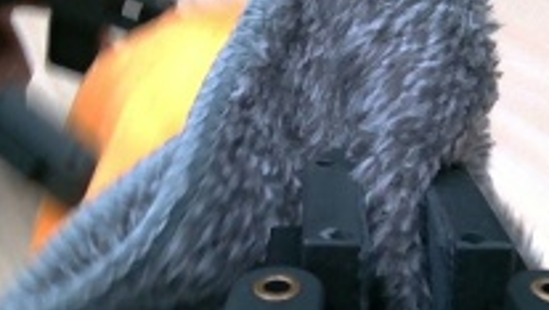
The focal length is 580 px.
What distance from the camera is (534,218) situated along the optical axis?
0.254 m

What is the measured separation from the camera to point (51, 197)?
0.510 ft

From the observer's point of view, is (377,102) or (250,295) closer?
(250,295)

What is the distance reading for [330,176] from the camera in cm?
8.9

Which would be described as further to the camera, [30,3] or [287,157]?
[30,3]

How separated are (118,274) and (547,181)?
23.8cm

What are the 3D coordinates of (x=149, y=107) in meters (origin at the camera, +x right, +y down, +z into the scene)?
(-0.028, -0.011, 0.134)

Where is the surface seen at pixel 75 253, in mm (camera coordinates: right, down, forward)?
(-33, 16, 100)

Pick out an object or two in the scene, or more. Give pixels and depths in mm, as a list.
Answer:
- orange ball [133, 86]: 145 mm
- cloth [364, 86]: 96 mm

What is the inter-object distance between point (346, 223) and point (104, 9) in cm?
15.8

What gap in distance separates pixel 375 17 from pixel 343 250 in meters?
0.045

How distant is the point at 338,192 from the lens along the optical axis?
0.084 m

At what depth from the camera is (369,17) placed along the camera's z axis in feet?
0.323

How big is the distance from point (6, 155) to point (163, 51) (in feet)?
0.162

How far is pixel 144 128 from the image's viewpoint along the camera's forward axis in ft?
0.433

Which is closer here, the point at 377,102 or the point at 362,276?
the point at 362,276

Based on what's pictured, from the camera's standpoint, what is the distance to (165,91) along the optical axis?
0.134m

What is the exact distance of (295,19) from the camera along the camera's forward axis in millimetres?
101
